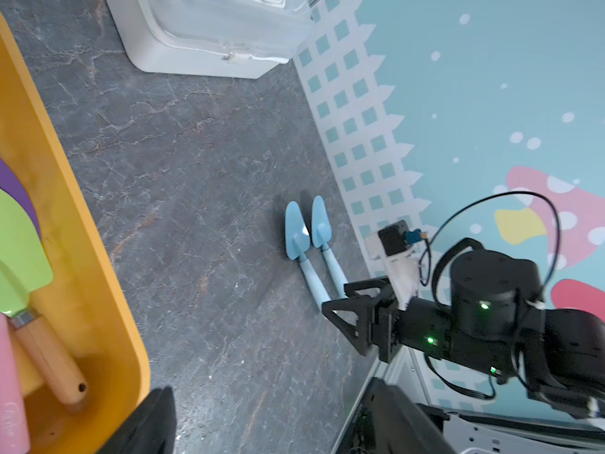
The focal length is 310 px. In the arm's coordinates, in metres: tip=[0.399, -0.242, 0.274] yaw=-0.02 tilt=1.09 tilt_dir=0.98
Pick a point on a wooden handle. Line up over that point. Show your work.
Wooden handle: pixel (47, 352)
Going straight down, the gripper lands at: (59, 380)
Error right in the picture ~ -0.011 m
Error up in the picture ~ 0.019 m
Picture right, in the arm's axes = (cos(yaw), sin(yaw)) = (cos(-0.02), sin(-0.02)) = (1.000, -0.020)
Picture up, in the arm's axes = (-sin(yaw), cos(yaw)) = (0.020, 1.000)
Move = error right * picture right + error up * picture up = -0.011 * (1.000, -0.020) + 0.019 * (0.020, 1.000) = (-0.011, 0.019) m
New position = tip + move = (0.399, -0.242) + (-0.011, 0.019) = (0.388, -0.223) m
Length of the move = sqrt((-0.011)**2 + 0.019**2) = 0.022 m
Already lined up (within 0.02 m)? 0.022 >= 0.02, so no
